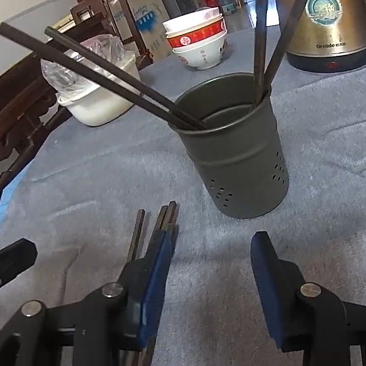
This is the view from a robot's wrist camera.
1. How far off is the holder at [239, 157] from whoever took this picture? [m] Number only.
0.193
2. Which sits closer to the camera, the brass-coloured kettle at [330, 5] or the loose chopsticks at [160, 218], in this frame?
loose chopsticks
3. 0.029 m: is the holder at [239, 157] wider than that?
yes
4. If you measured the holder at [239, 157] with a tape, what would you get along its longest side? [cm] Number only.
12.4
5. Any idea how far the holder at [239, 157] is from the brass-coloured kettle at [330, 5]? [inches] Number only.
11.1
